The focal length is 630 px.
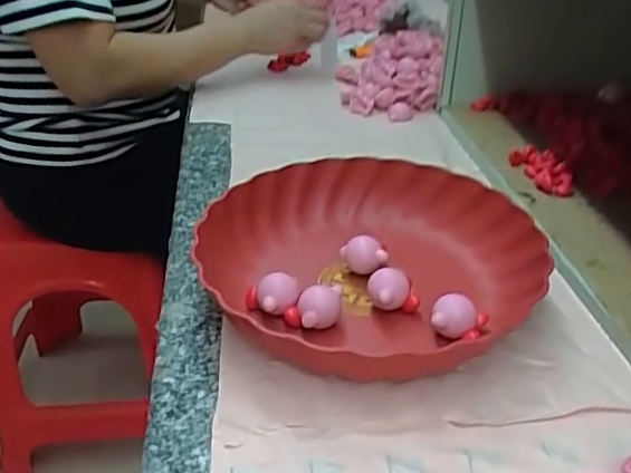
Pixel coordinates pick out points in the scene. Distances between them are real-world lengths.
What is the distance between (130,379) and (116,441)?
1.342 feet

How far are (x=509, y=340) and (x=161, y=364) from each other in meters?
0.23

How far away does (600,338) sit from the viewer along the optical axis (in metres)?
0.42

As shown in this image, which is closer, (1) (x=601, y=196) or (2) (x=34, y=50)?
(1) (x=601, y=196)

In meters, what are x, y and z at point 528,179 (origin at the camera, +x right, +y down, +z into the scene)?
(0.204, -0.055, 0.602)

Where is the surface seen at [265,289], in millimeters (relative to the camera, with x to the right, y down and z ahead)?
(-35, 37, 437)

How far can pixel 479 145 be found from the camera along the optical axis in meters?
0.68

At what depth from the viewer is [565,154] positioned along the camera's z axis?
637 mm

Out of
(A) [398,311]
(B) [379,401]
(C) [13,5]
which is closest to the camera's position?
(B) [379,401]

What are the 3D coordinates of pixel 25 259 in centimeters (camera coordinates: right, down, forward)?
(-47.3, 3.7, 102.6)

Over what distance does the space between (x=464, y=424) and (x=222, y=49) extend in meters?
0.68

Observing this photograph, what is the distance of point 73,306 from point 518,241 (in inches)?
52.72

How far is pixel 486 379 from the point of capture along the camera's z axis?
39.3 cm

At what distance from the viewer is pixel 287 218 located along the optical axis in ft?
1.77

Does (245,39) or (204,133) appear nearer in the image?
(204,133)

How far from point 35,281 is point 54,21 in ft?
1.64

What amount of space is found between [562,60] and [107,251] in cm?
74.7

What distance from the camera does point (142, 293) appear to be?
109.3 cm

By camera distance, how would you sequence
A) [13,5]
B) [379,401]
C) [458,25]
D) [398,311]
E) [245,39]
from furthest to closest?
[245,39], [458,25], [13,5], [398,311], [379,401]

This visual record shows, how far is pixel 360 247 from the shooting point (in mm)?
480

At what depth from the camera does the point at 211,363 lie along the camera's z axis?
1.339 ft

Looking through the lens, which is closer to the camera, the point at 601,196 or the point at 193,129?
the point at 601,196

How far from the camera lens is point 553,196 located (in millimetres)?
575
